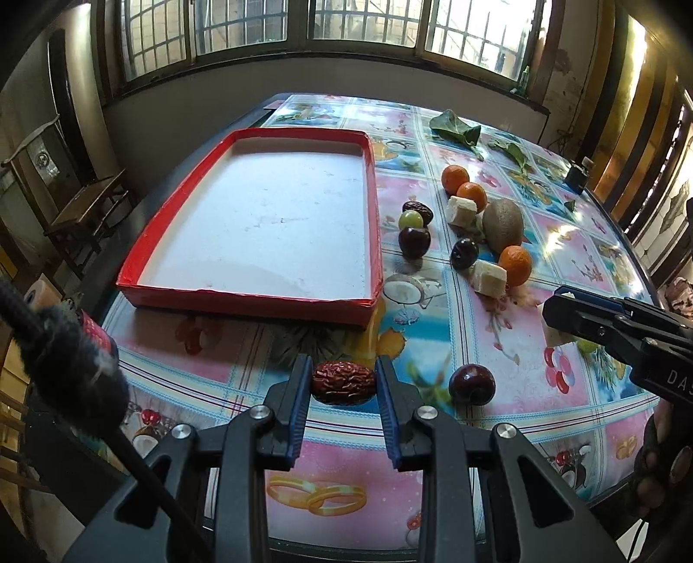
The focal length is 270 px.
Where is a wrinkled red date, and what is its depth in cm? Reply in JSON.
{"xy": [338, 382], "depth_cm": 10.7}
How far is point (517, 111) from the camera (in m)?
0.92
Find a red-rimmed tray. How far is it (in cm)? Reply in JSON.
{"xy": [270, 227], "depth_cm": 22.5}
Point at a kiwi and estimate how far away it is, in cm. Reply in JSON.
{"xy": [503, 225], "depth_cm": 21.0}
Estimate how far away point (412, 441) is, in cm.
7.1
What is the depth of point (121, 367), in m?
0.14
